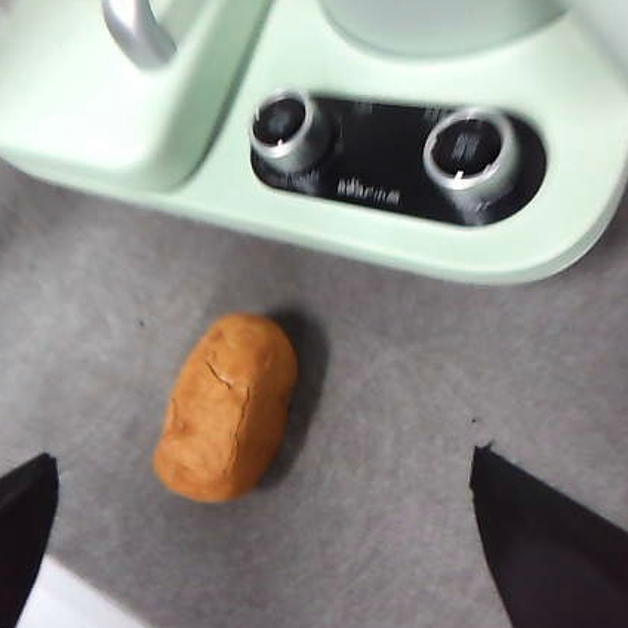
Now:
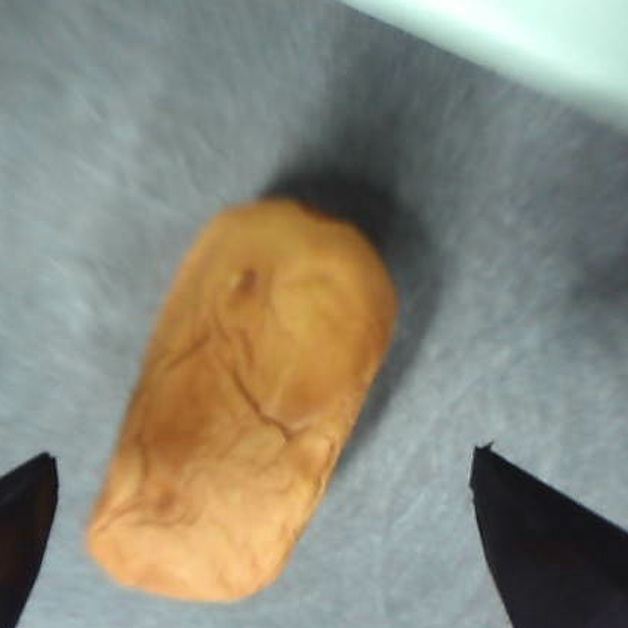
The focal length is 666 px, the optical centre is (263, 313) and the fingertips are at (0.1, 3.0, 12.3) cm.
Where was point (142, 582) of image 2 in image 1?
[174, 476]
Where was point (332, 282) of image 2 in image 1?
[252, 331]
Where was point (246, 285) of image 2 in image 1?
[218, 335]
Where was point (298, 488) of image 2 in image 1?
[234, 410]
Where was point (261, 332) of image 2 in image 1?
[220, 349]
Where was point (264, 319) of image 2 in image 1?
[222, 344]
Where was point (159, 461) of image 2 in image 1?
[181, 407]
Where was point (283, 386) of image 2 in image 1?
[227, 366]
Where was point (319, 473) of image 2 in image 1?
[243, 404]
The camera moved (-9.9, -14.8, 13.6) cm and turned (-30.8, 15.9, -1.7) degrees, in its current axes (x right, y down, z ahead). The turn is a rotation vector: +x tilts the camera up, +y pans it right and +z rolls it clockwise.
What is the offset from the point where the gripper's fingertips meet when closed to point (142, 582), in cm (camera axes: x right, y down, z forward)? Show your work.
In image 1: (174, 476)
Lens distortion: small
Without the rotation = (174, 476) rotated by (30.8, -15.9, 1.7) degrees = (-35, 98)
Disparity in y = 98 − 582 = -484 px
Pixels from centre = 98 − 313 = -215 px
Depth = (focal length × move down − pixels from centre × move ahead) ÷ disparity = (666 × (-14.8) − (-215) × 13.6) ÷ (-484) = (-9856.8 − (-2924)) ÷ (-484) = -6932.8 ÷ (-484) = 14.3 cm
Right of the camera = (x − centre x) × depth ÷ focal length = (142 − 263) × 14.3 ÷ 666 = -2.6 cm
Down from the camera = (y − centre y) × depth ÷ focal length = (582 − 313) × 14.3 ÷ 666 = 5.8 cm
Offset = (right, down, depth) − fingertips = (-2.6, 5.8, 14.3) − (0.1, 3.0, 12.3) = (-2.7, 2.8, 2.0) cm
Between the fingers? no
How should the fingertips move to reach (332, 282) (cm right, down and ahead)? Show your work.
In image 1: (252, 331)
Lens distortion: small
Without the rotation = (252, 331) rotated by (30.8, -15.9, 1.7) degrees = (45, -76)
Disparity in y = -76 − 282 = -358 px
Pixels from centre = -76 − 313 = -389 px
Depth = (focal length × move down − pixels from centre × move ahead) ÷ disparity = (666 × (-14.8) − (-389) × 13.6) ÷ (-358) = (-9856.8 − (-5290.4)) ÷ (-358) = -4566.4 ÷ (-358) = 12.8 cm
Right of the camera = (x − centre x) × depth ÷ focal length = (332 − 263) × 12.8 ÷ 666 = 1.3 cm
Down from the camera = (y − centre y) × depth ÷ focal length = (282 − 313) × 12.8 ÷ 666 = -0.6 cm
Offset = (right, down, depth) − fingertips = (1.3, -0.6, 12.8) − (0.1, 3.0, 12.3) = (1.2, -3.6, 0.5) cm
Between the fingers? no
